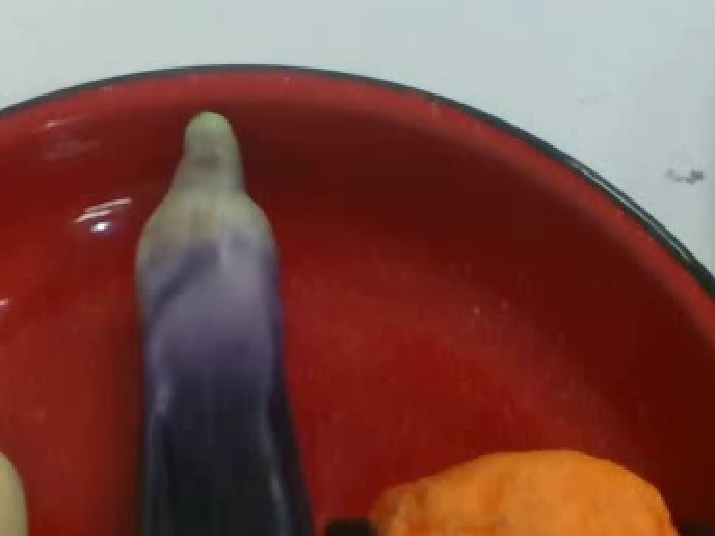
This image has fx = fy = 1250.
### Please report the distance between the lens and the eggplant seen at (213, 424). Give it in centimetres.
23.7 cm

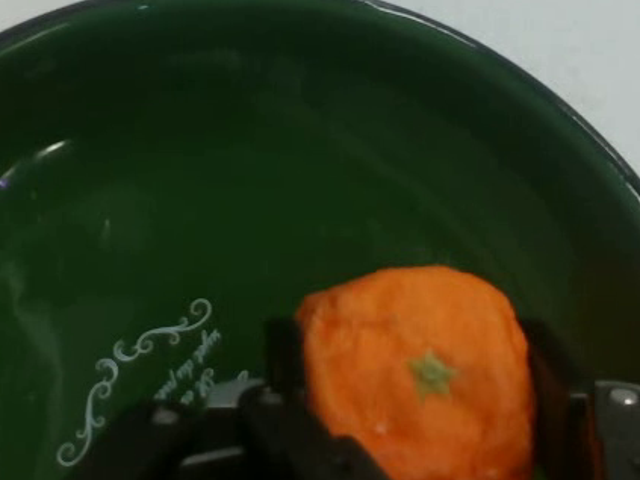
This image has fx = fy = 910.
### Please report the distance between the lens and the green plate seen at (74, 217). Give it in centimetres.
24.0 cm

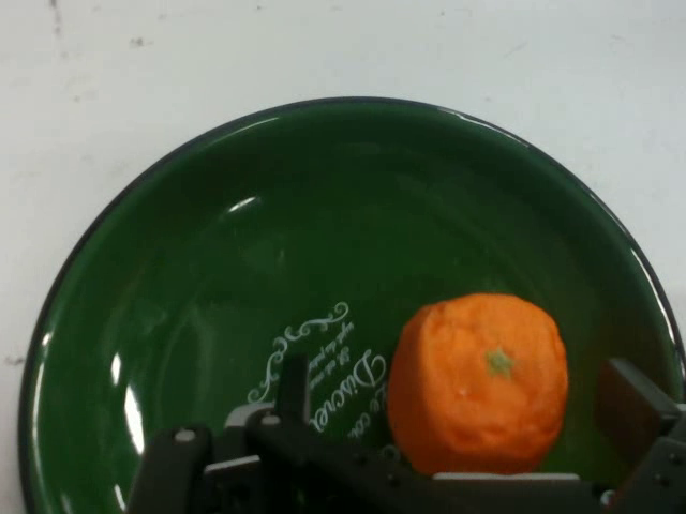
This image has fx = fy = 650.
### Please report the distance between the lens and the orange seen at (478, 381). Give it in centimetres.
19.5 cm

